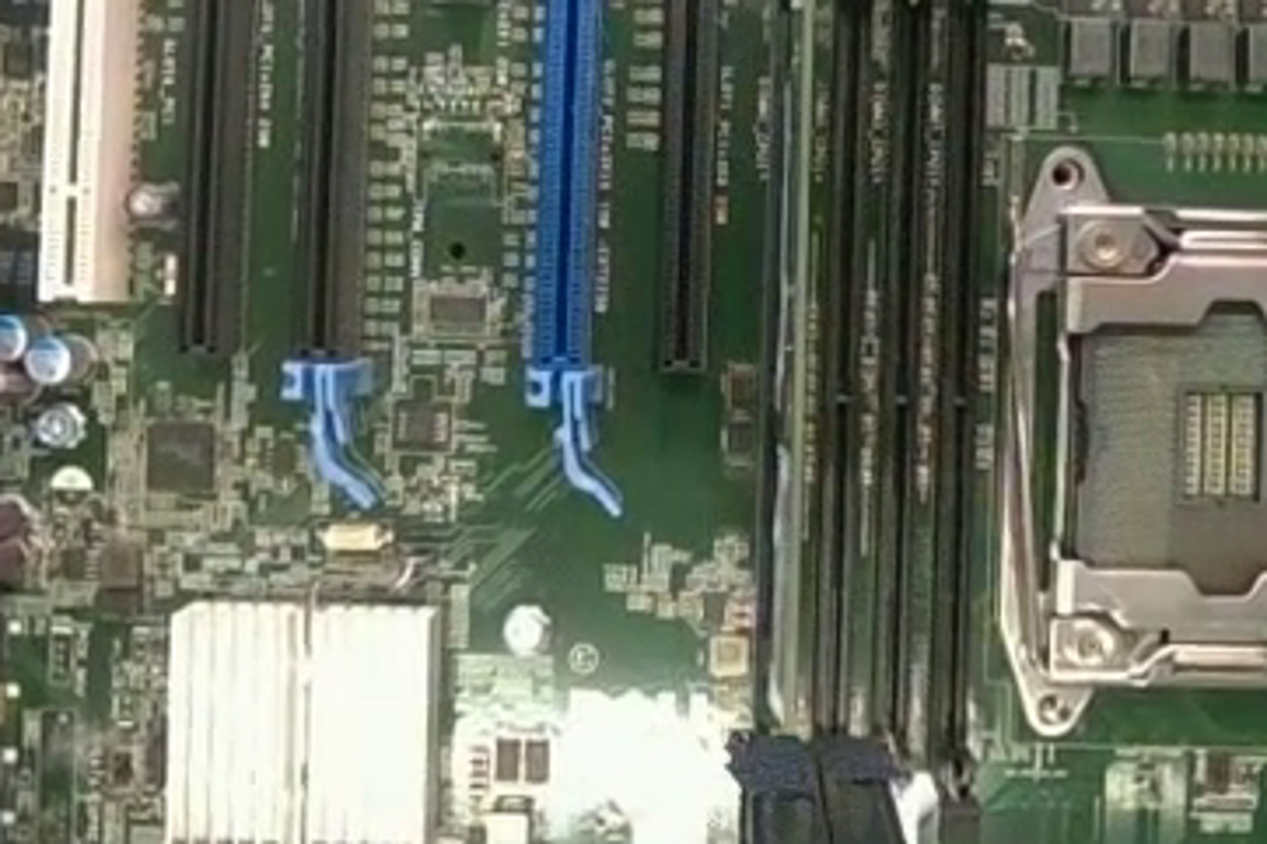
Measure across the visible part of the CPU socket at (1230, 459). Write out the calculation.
True span ≈ 8.3 cm
Endpoints: (1228, 686), (1233, 210)
Span in pixels = √((1233 - 1228)² + (686 - 210)²) = 476 px
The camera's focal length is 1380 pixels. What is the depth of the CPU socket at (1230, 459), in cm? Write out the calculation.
Depth = focal length × true span / span in pixels = 1380 × 8.3 / 476 = 24.1 cm
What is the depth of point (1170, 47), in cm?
24.4
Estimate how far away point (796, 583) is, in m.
0.241
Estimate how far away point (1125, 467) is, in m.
0.241
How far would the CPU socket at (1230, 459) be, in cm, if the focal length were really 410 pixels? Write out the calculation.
Depth = focal length × true span / span in pixels = 410 × 8.3 / 476 = 7.1 cm
